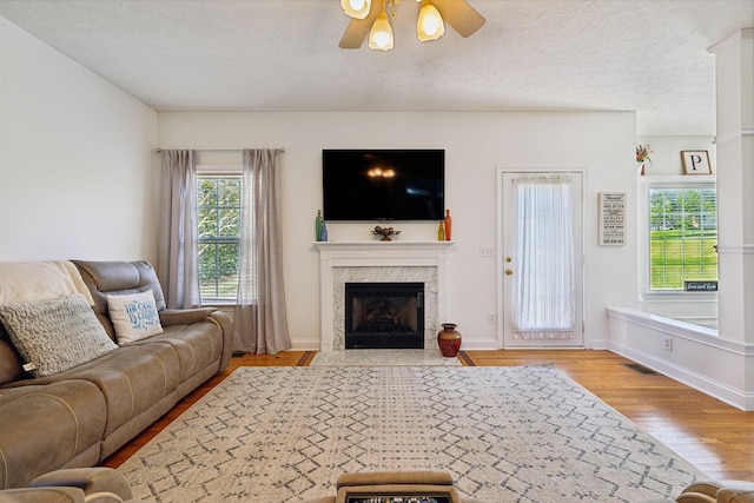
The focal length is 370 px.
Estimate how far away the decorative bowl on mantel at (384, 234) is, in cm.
439.1
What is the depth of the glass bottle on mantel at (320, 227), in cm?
434.0
